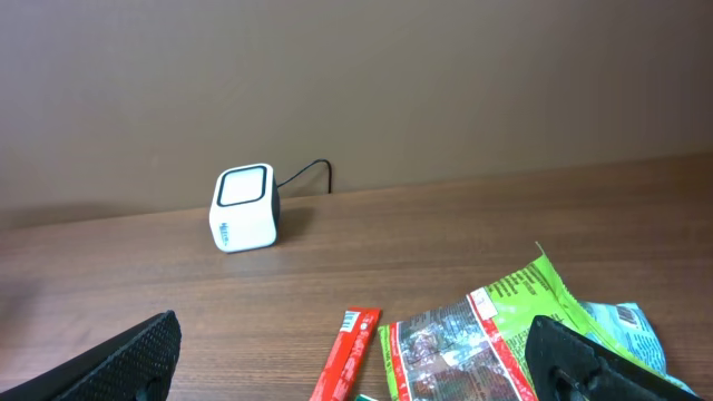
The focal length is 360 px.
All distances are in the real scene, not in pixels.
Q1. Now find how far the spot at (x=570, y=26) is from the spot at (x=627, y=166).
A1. 0.235 m.

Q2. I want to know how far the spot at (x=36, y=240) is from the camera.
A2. 0.679 m.

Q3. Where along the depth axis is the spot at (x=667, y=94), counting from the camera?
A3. 0.526 m.

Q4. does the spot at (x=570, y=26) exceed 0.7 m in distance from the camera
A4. Nope.

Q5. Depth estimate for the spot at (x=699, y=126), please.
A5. 0.543 m.

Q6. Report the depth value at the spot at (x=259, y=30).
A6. 0.536 m.

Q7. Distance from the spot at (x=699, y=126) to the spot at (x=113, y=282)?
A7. 0.887 m.

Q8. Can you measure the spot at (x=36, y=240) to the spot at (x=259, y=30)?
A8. 0.585 m.

